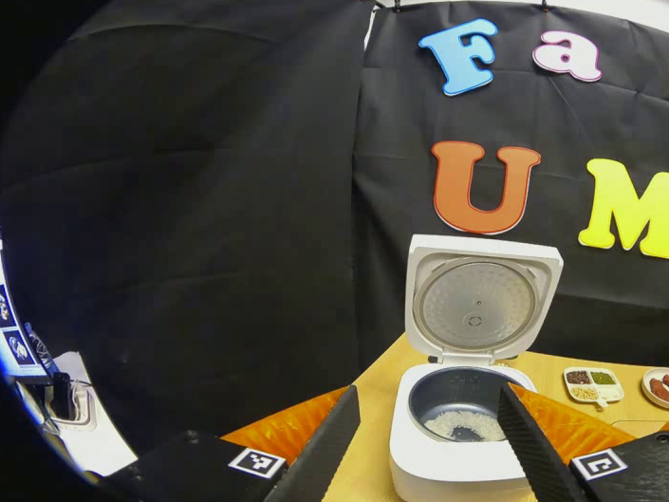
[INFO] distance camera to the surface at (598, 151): 20.9 inches
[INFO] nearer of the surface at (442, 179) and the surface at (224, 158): the surface at (224, 158)
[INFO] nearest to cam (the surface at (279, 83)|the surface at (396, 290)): the surface at (279, 83)
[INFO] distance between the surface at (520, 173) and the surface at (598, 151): 9.5 inches
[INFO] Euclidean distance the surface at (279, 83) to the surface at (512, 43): 27.6 inches
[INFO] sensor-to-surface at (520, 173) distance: 26.7 inches
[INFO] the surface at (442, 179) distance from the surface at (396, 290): 16.0 inches
